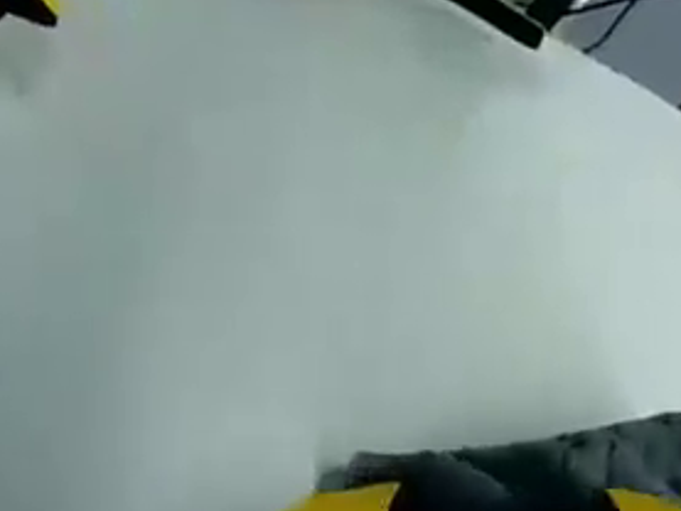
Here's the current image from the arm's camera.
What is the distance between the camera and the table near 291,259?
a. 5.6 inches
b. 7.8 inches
b
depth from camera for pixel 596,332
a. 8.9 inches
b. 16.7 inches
a
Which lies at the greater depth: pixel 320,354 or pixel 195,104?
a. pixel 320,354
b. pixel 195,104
b
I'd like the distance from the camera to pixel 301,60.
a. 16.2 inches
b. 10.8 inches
b
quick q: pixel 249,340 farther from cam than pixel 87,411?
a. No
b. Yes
b
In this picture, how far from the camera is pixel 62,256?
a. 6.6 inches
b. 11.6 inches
a
